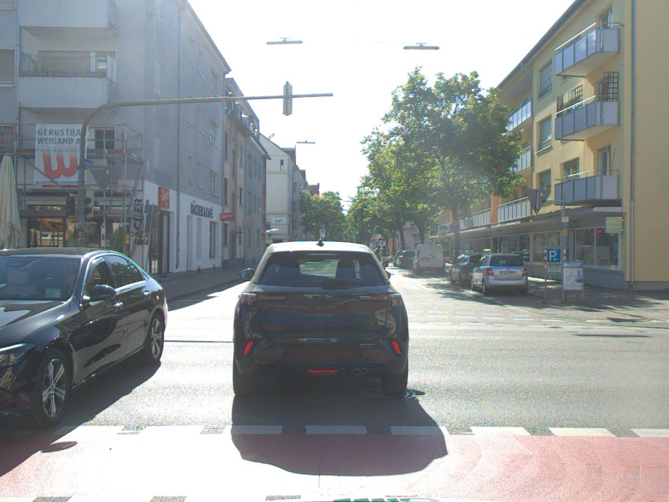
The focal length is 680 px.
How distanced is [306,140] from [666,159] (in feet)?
90.2

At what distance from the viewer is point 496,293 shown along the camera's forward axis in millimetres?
25679

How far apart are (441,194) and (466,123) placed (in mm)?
4342

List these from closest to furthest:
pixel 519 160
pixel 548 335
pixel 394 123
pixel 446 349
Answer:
pixel 446 349 < pixel 548 335 < pixel 394 123 < pixel 519 160

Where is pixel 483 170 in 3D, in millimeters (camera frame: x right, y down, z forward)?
(7257, -3701, 32632)

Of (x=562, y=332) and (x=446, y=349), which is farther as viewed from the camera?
(x=562, y=332)

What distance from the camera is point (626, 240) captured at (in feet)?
85.2

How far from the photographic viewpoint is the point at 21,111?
26.2m

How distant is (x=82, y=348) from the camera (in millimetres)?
6240

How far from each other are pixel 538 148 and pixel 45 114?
2559 centimetres

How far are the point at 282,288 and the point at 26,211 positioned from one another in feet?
74.8

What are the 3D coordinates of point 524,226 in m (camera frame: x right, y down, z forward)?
(11.62, -1.43, 41.03)

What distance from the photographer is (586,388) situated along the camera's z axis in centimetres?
723

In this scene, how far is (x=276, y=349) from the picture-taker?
6.37 metres

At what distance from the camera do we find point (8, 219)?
21546 millimetres

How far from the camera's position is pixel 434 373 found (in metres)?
8.13

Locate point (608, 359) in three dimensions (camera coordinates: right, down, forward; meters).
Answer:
(3.76, 1.42, 9.19)

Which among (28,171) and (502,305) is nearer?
(502,305)

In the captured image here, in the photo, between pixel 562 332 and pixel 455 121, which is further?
pixel 455 121

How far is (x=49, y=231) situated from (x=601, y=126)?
73.9 feet

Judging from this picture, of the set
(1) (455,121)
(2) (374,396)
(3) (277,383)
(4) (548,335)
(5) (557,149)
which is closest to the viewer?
(2) (374,396)

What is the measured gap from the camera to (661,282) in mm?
26002

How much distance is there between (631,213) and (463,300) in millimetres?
8914
